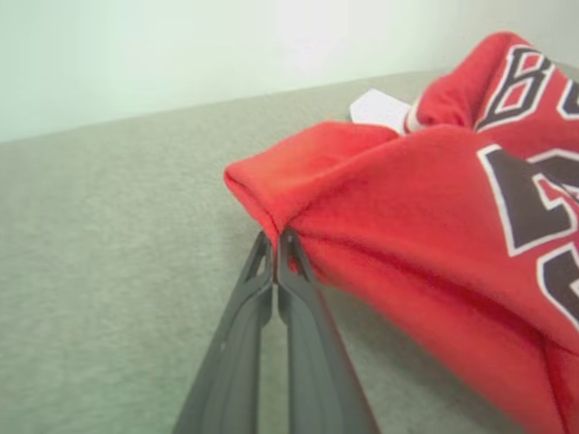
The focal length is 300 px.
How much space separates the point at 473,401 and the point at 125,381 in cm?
14.4

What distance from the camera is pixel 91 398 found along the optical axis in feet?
0.345

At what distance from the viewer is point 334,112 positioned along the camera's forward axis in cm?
28.0

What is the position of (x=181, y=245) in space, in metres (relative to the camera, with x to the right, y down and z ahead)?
(-0.060, 0.016, 0.158)

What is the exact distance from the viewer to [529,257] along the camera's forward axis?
0.115 meters

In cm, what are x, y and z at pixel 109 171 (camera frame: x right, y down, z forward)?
(-13.2, -3.4, 20.5)

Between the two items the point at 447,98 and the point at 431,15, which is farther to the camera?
the point at 431,15

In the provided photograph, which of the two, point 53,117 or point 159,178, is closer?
point 159,178

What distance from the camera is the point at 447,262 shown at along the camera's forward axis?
4.31 inches

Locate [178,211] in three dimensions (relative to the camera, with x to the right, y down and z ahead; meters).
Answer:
(-0.068, -0.004, 0.176)

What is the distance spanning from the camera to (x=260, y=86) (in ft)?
1.565

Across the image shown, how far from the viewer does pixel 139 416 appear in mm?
103

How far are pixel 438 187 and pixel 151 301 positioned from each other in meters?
0.136

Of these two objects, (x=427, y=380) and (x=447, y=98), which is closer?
(x=427, y=380)

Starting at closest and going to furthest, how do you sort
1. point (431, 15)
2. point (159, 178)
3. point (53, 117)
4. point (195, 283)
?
point (195, 283) → point (159, 178) → point (53, 117) → point (431, 15)

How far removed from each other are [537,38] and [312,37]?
0.526 meters

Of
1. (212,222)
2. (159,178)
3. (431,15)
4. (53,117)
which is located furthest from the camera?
(431,15)

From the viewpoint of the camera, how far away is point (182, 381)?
112 millimetres

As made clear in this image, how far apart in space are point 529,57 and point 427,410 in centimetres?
20.1

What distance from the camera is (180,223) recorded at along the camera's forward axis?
0.169 meters

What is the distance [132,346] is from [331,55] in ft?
1.675

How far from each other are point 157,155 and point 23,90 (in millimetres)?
302

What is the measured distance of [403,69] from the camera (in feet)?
1.831
